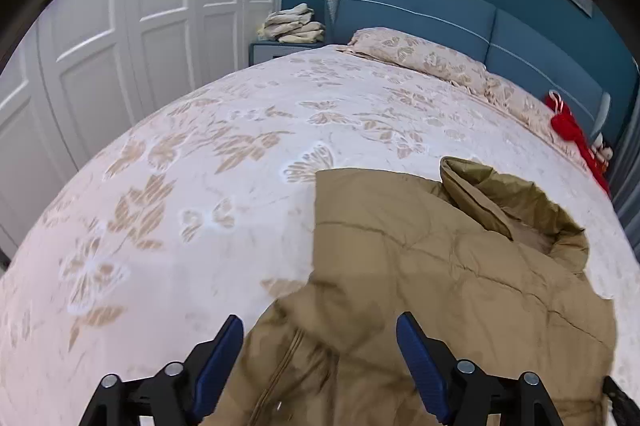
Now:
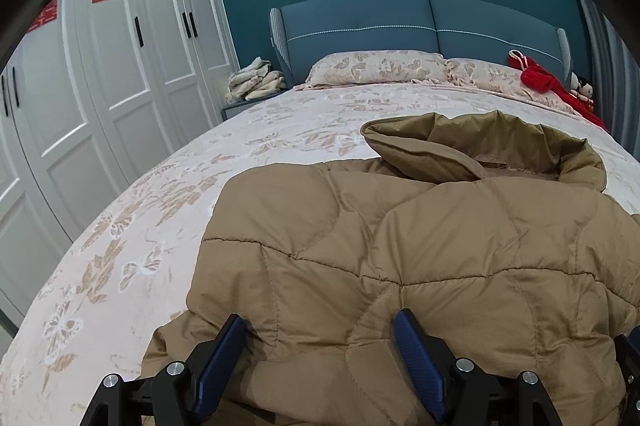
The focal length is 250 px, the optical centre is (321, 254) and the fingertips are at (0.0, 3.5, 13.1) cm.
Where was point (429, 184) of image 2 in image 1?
[481, 226]
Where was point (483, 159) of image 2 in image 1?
[507, 211]
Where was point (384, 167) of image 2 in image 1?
[443, 194]
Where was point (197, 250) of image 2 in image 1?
[287, 220]
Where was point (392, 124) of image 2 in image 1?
[461, 164]
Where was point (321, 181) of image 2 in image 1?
[414, 196]
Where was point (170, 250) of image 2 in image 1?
[245, 209]
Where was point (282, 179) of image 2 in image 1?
[385, 185]
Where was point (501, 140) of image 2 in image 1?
[525, 202]
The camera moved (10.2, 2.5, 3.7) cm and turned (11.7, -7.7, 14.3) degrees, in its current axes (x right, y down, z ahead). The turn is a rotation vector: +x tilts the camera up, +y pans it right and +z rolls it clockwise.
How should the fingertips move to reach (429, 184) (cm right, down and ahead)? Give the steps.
Same point in image 1: (481, 226)
Lens distortion: too large to triangulate
Estimated depth ≈ 15.0 cm
Right of the camera ≈ 7.2 cm
Down from the camera ≈ -4.7 cm
From the fingertips = (right, down, depth) − fingertips = (7.2, -4.7, 15.0) − (0.0, 3.5, 13.1) = (7.2, -8.2, 1.9) cm
Is that point where the fingertips would close? no
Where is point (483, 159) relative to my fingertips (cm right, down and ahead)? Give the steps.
Same point in image 1: (507, 211)
Lens distortion: too large to triangulate
Estimated depth ≈ 19.9 cm
Right of the camera ≈ 16.3 cm
Down from the camera ≈ -9.5 cm
From the fingertips = (right, down, depth) − fingertips = (16.3, -9.5, 19.9) − (0.0, 3.5, 13.1) = (16.3, -13.0, 6.8) cm
Is that point where the fingertips would close? no
